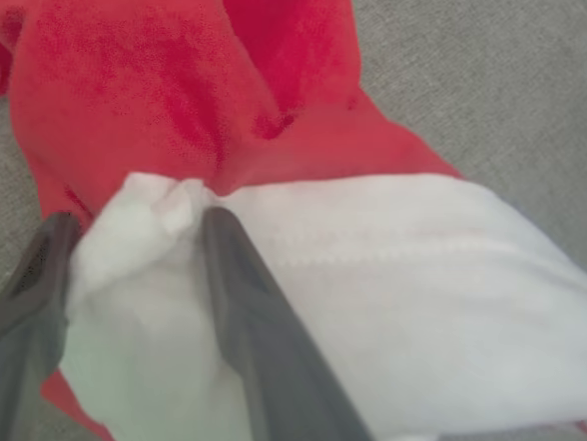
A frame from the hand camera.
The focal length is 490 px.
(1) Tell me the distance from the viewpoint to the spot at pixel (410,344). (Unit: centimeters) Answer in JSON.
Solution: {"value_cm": 9.7}
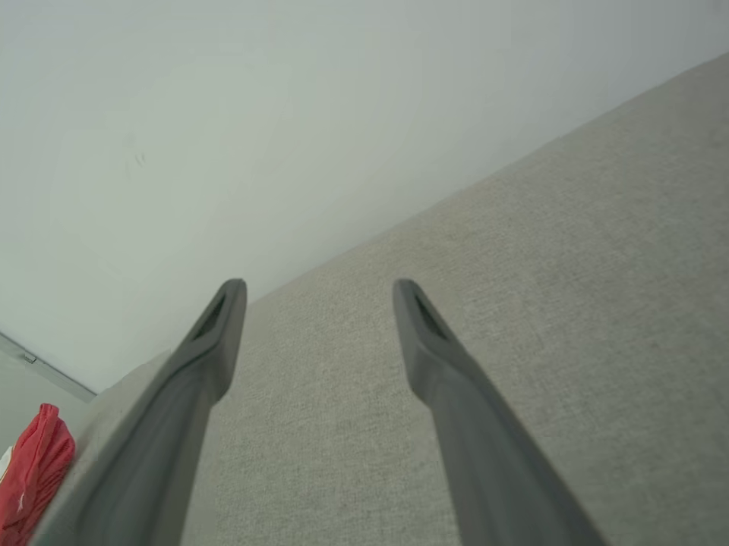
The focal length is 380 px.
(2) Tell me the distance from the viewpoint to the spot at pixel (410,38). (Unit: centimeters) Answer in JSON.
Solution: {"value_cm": 47.8}
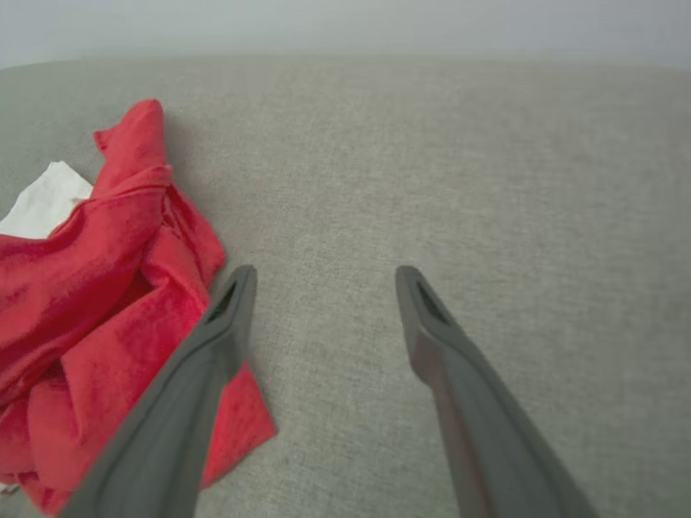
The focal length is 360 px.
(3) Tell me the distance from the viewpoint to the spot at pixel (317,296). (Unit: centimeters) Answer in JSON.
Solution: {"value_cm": 18.5}
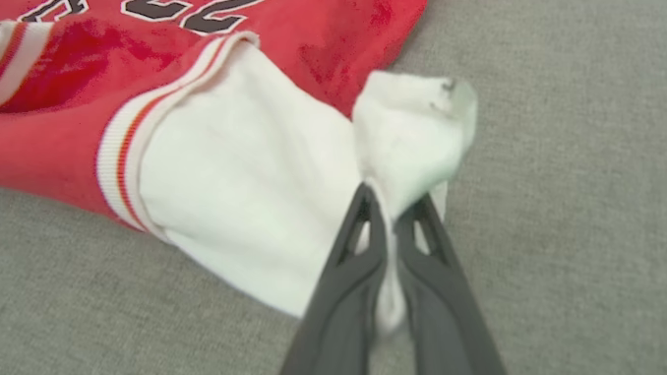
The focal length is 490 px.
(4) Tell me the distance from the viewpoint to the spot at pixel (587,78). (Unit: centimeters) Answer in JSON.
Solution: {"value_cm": 21.9}
